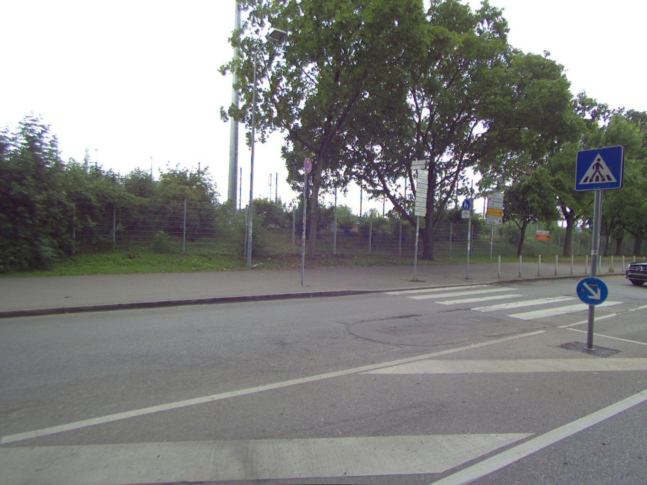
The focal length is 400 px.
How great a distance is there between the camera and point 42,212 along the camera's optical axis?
1271 cm

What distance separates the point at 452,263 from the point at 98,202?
1629 centimetres

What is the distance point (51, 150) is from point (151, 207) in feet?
14.9

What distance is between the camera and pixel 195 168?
2010 centimetres

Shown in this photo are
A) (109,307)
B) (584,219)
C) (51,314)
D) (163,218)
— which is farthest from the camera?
(584,219)

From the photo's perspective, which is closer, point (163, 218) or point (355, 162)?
point (163, 218)

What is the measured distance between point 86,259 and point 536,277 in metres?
17.6

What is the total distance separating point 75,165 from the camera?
48.0ft

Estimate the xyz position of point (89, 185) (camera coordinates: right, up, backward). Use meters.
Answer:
(-8.38, 1.96, -14.38)

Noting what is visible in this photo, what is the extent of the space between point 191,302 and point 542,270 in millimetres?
16713

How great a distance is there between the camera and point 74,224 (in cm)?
1382

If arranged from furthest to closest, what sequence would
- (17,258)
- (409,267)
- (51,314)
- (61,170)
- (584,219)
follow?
(584,219), (409,267), (61,170), (17,258), (51,314)

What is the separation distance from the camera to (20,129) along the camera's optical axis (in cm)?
1218

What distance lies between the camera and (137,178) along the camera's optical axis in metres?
16.3

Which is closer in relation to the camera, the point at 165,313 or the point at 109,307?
the point at 165,313

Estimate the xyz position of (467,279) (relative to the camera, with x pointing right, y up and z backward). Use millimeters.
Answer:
(5415, -1353, -14857)

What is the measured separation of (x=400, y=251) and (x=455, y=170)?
548 centimetres

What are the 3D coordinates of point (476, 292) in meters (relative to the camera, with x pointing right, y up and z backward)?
(4.59, -1.44, -11.86)

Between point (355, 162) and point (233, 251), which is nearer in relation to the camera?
point (233, 251)

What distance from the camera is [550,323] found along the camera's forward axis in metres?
7.63

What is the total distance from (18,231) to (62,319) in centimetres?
671

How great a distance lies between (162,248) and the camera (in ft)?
51.6

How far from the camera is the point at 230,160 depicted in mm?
24672
